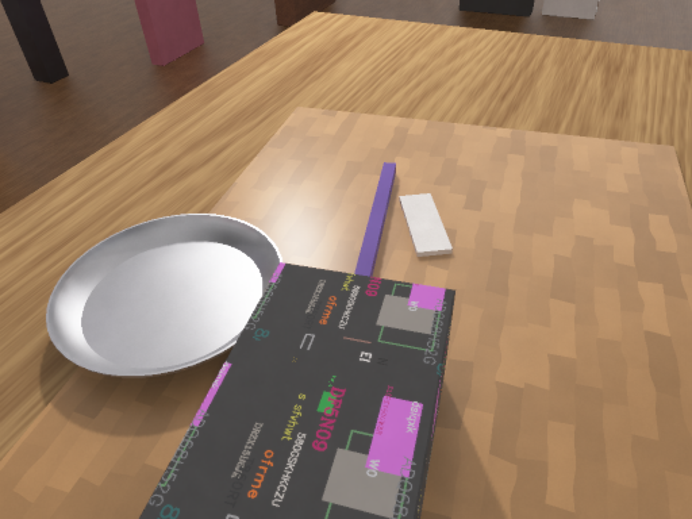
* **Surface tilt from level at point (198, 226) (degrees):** 43°
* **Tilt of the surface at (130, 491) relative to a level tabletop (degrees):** 0°
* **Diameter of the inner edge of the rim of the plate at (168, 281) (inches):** 5.2 inches
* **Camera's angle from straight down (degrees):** 49°
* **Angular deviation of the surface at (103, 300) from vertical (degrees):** 90°
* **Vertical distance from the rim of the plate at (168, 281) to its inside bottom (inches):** 0.5 inches
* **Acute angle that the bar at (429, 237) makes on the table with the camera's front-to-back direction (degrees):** 4°
